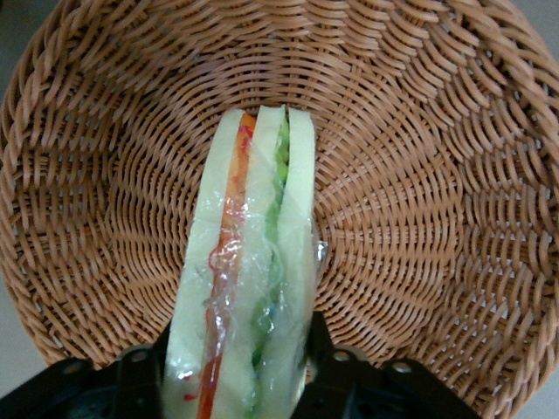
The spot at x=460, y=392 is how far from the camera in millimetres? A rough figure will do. The depth is 178 mm.
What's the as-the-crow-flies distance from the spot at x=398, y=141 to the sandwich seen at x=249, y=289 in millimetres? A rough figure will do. Approximately 114 mm.
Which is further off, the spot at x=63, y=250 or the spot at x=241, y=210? The farther one is the spot at x=63, y=250.
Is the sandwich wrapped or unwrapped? It is wrapped in clear plastic.
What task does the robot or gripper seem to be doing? It seems to be picking up a sandwich from a basket or placing it there.
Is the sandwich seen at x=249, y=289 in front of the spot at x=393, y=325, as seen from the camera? Yes.
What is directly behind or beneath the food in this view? A round, brown woven wicker basket is behind it.
